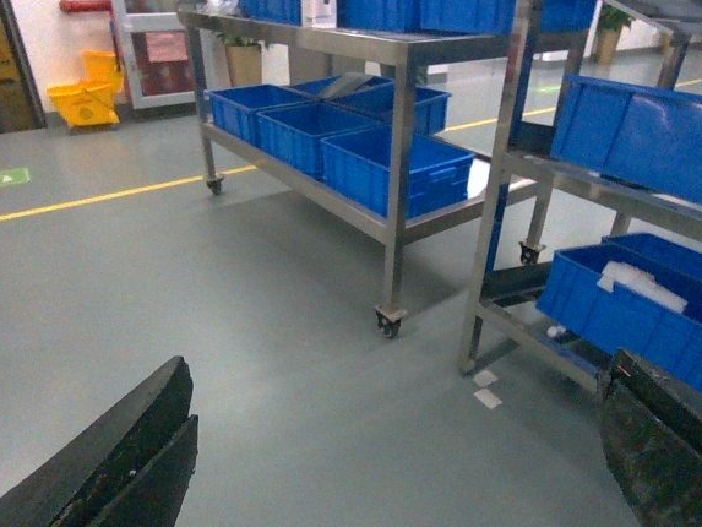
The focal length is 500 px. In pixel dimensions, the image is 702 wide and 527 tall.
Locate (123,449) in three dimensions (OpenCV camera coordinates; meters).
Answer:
(-0.035, 0.028, 0.076)

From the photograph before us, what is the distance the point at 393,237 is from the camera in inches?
56.24

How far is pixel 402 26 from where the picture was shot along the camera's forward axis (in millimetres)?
1568

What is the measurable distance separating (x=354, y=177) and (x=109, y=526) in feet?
5.071

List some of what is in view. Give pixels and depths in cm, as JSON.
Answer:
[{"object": "shelf", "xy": [511, 118], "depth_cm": 107.8}]

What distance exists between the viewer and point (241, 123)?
7.069 ft

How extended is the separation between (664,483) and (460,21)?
1.556 meters

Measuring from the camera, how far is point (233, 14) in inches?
81.10

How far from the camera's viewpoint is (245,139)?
2186mm

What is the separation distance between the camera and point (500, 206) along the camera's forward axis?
1.189 m

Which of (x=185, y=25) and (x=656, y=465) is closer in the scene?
(x=656, y=465)

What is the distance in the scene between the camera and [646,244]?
4.411 feet

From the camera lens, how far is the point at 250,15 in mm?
2082

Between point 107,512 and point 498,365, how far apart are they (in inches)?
60.86

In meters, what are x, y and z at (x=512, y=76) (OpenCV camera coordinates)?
(0.341, -0.395, 1.034)

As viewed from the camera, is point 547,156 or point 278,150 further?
point 278,150

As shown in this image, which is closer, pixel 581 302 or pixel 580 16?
pixel 581 302

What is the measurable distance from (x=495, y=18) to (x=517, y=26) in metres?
0.379
